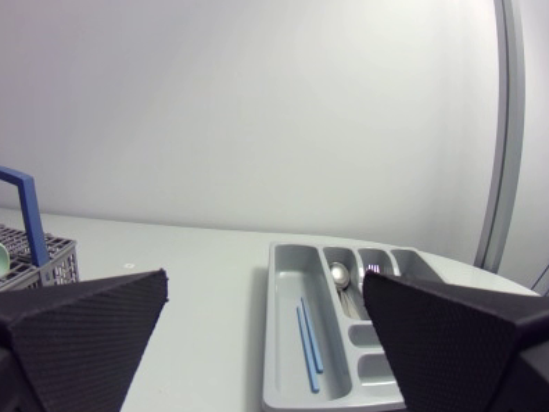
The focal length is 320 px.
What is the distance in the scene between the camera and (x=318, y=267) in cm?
52.0

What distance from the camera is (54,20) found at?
25.40 inches

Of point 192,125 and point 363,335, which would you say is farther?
point 192,125

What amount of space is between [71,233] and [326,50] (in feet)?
2.566

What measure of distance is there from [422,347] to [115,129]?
2.792 feet

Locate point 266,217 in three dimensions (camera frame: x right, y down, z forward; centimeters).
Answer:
(-2.0, 2.9, 82.1)

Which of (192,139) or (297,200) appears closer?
(192,139)

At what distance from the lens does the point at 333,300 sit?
39.0 cm

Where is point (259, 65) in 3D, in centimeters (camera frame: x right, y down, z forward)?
(-3.5, -34.6, 72.6)

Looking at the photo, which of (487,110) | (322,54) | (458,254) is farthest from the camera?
(458,254)

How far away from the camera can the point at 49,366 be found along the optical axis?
0.042 m

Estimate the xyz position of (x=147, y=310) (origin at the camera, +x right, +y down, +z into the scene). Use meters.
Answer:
(-0.038, 0.031, 0.085)

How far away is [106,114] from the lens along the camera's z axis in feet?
2.403

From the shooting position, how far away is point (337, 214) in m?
0.828

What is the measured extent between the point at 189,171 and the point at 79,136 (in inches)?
13.47

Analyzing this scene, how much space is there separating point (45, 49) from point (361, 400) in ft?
3.547

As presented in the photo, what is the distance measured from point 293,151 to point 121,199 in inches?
18.91

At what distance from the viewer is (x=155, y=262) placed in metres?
0.568

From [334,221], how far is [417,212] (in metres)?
0.251

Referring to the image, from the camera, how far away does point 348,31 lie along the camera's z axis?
71.0cm

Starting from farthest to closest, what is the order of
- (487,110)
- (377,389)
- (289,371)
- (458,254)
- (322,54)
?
(458,254) > (487,110) > (322,54) > (289,371) > (377,389)

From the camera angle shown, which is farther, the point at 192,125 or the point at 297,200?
the point at 297,200

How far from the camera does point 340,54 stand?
72.6 centimetres
